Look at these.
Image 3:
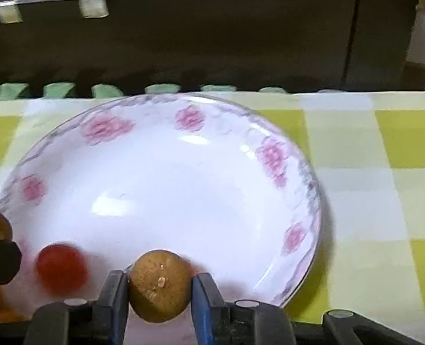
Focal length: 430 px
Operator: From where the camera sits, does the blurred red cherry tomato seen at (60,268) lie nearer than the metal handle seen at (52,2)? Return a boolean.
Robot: true
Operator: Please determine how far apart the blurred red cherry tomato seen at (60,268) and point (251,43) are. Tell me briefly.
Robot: 21.7 cm or so.
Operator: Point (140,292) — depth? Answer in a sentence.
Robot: I'd say 13.3 cm.
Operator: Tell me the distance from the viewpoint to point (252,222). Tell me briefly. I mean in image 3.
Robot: 25.1 cm, roughly.
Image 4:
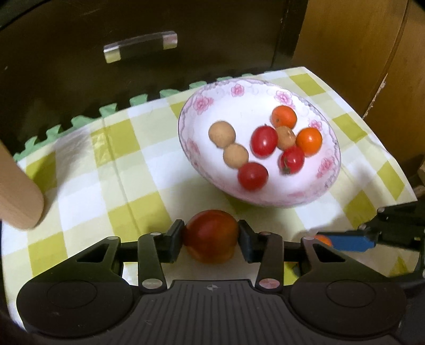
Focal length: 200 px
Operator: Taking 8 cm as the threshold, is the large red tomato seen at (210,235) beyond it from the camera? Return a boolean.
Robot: true
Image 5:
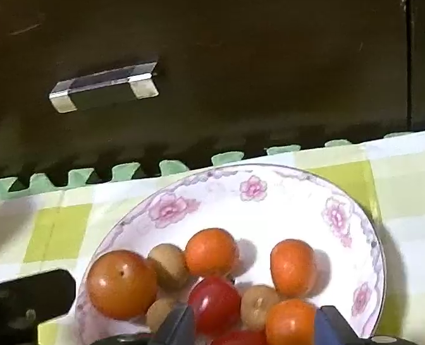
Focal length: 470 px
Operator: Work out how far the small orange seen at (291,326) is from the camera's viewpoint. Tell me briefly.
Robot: Maybe 22.1 cm.
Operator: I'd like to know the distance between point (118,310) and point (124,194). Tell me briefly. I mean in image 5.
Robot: Best guess: 14.1 cm.
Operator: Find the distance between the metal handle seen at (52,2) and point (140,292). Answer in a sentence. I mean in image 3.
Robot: It comes to 24.6 cm.
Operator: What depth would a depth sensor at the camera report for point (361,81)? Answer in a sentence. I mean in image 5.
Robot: Its depth is about 32.8 cm.
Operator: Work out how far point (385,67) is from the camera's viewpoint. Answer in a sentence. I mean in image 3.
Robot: I'd say 32.2 cm.
